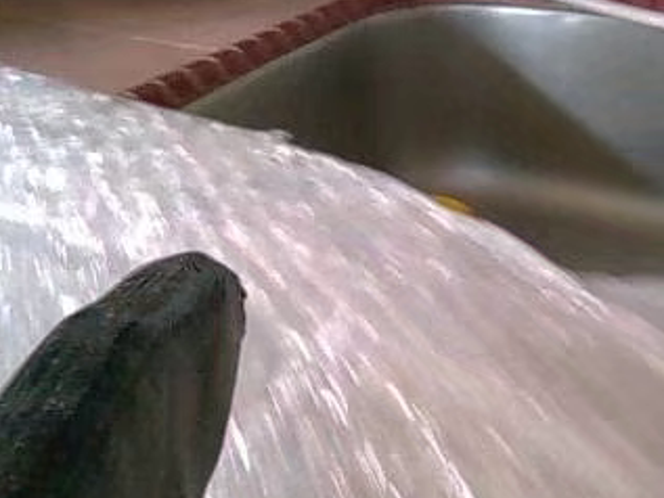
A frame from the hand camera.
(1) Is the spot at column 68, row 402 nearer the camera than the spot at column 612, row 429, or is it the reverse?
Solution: spot at column 68, row 402
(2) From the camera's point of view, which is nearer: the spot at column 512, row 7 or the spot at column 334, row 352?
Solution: spot at column 334, row 352
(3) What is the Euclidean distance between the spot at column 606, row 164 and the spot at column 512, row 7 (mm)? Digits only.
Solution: 126
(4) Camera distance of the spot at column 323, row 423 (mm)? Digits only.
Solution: 156
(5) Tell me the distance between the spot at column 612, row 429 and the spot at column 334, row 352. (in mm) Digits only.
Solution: 59
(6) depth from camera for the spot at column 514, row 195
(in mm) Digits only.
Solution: 592
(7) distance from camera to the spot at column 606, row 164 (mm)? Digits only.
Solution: 561
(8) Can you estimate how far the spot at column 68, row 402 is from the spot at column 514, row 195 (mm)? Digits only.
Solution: 547
